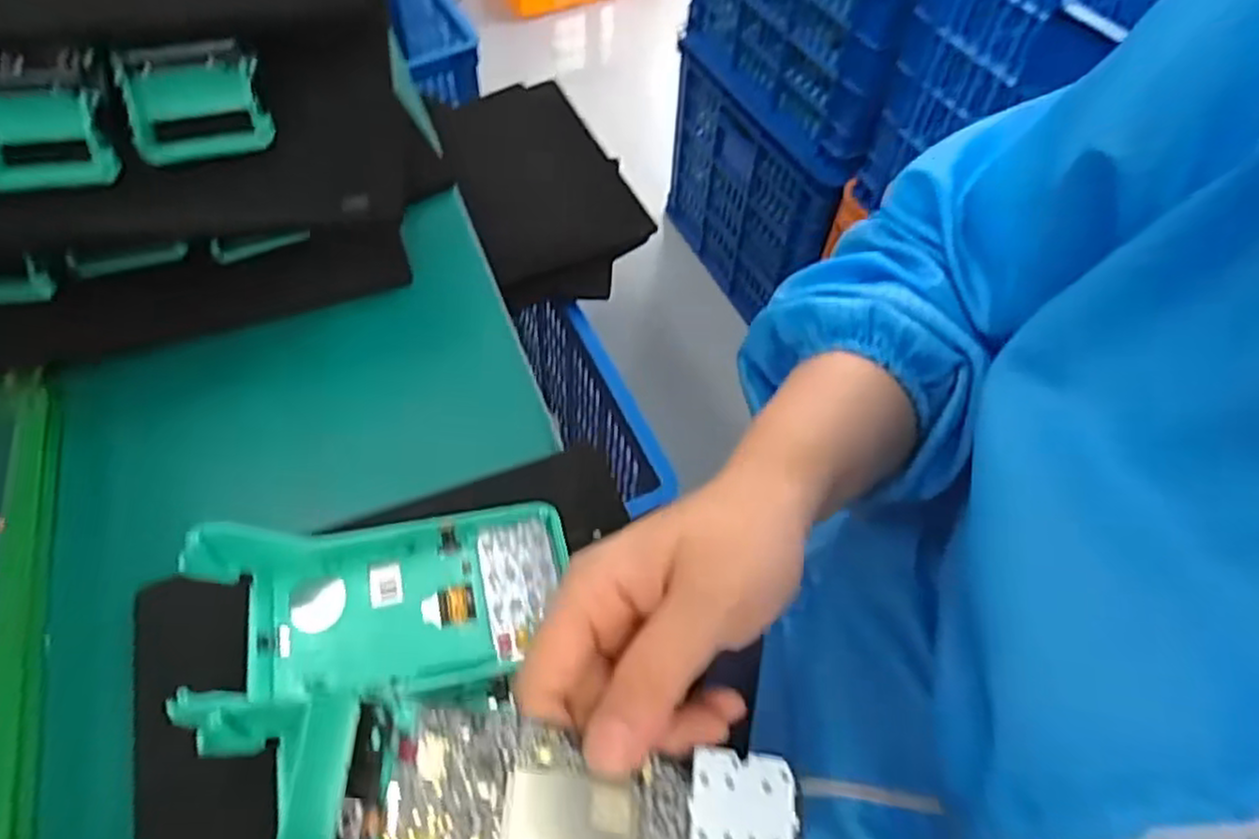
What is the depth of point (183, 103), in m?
0.368
